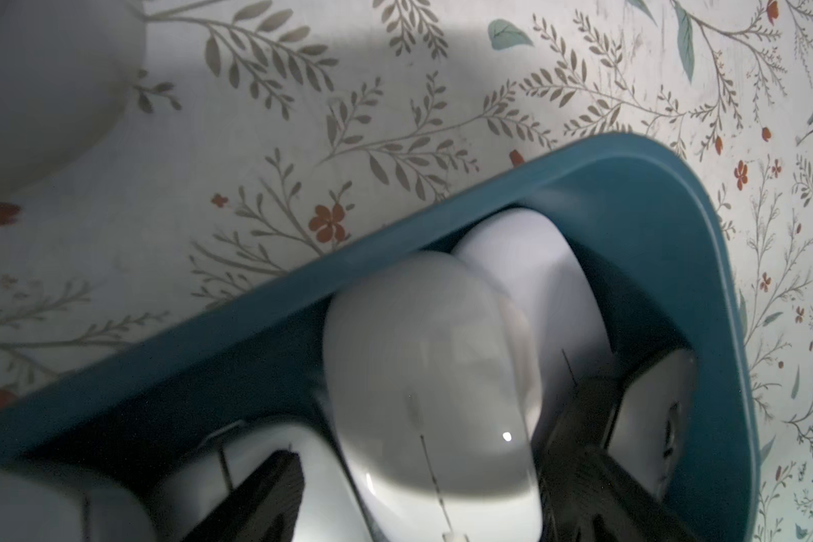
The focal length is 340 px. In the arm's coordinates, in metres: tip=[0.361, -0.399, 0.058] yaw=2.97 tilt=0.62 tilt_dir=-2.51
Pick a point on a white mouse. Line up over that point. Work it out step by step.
White mouse: pixel (431, 380)
Where the gripper would land: (433, 465)
Error right in the image ~ -0.001 m
Error up in the image ~ 0.022 m
Image right, in the arm's axes = (cos(yaw), sin(yaw)) = (cos(2.97), sin(2.97)) = (-0.985, 0.171)
Image up, in the arm's axes = (-sin(yaw), cos(yaw)) = (-0.171, -0.985)
Move = error right * image right + error up * image up = -0.001 * (-0.985, 0.171) + 0.022 * (-0.171, -0.985) = (-0.003, -0.022) m
Goal = tip + move = (0.361, -0.399) + (-0.003, -0.022) = (0.358, -0.421) m
Distance to move = sqrt((-0.003)**2 + (-0.022)**2) = 0.022 m
Lined up before moving (within 0.02 m)? 0.022 >= 0.02, so no
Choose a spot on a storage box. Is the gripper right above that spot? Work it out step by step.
Storage box: pixel (711, 263)
Where the gripper would land: (433, 465)
Error right in the image ~ 0.084 m
Error up in the image ~ 0.051 m
Image right, in the arm's axes = (cos(yaw), sin(yaw)) = (cos(2.97), sin(2.97)) = (-0.985, 0.171)
Image up, in the arm's axes = (-sin(yaw), cos(yaw)) = (-0.171, -0.985)
Move = error right * image right + error up * image up = 0.084 * (-0.985, 0.171) + 0.051 * (-0.171, -0.985) = (-0.091, -0.036) m
Goal = tip + move = (0.361, -0.399) + (-0.091, -0.036) = (0.270, -0.435) m
Distance to move = sqrt((-0.091)**2 + (-0.036)**2) = 0.098 m
Lined up (within 0.02 m)? 0.098 >= 0.02, so no
